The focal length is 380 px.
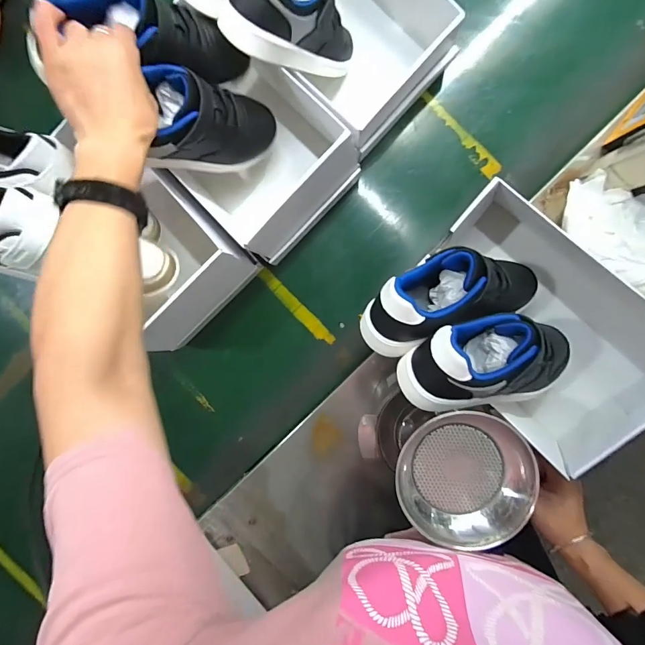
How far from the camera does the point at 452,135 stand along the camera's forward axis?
566 millimetres

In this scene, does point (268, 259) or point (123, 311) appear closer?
point (123, 311)

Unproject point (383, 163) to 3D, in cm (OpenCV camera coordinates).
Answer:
(9.3, -24.0, 57.3)

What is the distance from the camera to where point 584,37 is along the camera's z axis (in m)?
0.563

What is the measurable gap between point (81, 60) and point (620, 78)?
2.303ft

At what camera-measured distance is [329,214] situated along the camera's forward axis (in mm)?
582

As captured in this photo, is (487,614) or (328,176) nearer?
(487,614)

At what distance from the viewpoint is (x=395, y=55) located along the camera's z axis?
55.6 centimetres

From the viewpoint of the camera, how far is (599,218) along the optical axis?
0.499m

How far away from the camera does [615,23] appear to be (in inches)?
21.87

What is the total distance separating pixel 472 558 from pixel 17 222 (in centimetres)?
51.3

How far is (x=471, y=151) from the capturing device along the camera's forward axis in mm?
563

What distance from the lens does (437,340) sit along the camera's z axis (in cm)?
35.8

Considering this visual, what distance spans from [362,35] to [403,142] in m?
0.167

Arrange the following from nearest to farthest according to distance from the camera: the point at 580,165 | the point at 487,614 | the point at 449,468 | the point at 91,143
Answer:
the point at 487,614 < the point at 91,143 < the point at 449,468 < the point at 580,165

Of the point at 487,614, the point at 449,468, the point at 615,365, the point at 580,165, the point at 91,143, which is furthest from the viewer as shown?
the point at 580,165

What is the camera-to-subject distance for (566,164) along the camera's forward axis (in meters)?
0.551

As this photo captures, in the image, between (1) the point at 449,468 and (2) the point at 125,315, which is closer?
(2) the point at 125,315

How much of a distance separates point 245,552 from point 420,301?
497 millimetres

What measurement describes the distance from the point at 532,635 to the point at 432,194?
1.676 ft

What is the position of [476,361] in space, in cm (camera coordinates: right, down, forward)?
(16.7, 4.3, 41.0)

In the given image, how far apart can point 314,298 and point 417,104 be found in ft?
1.093

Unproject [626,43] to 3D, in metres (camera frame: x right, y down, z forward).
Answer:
(0.445, -0.408, 0.554)
